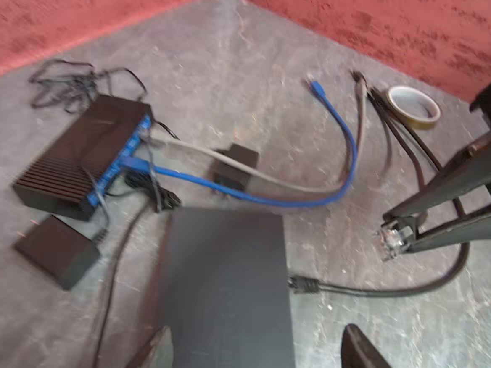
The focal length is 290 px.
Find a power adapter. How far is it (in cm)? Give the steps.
Location: (53, 245)
Edges: (31, 228), (86, 271)
Span in pixels = √((86 − 31)² + (271 − 228)²) = 70 px
Physical span ≈ 5.4 cm
Depth = focal length × physical span / span in pixels = 290 × 5.4 / 70 = 22.4 cm
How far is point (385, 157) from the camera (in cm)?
39.1
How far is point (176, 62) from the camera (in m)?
0.454
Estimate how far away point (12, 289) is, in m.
0.225
